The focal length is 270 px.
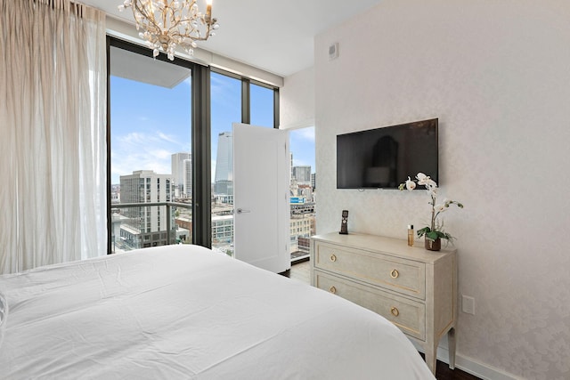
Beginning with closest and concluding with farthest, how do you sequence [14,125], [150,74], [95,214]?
[14,125] → [95,214] → [150,74]

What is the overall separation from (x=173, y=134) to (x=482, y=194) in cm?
310

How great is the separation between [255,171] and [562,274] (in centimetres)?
297

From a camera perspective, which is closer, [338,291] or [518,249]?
[518,249]

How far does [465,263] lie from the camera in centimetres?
192

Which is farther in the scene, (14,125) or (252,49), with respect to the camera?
(252,49)

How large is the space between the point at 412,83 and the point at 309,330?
81.4 inches

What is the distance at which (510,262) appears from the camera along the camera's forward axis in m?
1.73

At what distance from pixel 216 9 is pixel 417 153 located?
2.17m

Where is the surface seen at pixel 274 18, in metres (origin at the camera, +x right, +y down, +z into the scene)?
(-0.10, -1.65, 2.63)

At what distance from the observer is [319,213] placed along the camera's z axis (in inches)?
119

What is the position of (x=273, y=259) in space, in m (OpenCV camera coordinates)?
(-0.16, 0.98, 3.87)

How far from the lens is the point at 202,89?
11.0ft

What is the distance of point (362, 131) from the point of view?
2498 millimetres

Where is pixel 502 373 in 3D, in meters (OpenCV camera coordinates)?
(1.38, 1.17, 1.74)

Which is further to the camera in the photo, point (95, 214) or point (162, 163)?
point (162, 163)

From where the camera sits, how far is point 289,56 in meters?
3.41

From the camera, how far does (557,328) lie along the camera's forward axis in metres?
1.57

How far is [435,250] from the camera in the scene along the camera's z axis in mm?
1871

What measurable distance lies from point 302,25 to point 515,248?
2.61 meters

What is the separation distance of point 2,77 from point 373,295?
10.5 feet

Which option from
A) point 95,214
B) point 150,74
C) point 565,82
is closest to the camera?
point 565,82

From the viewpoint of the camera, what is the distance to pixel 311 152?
432 cm
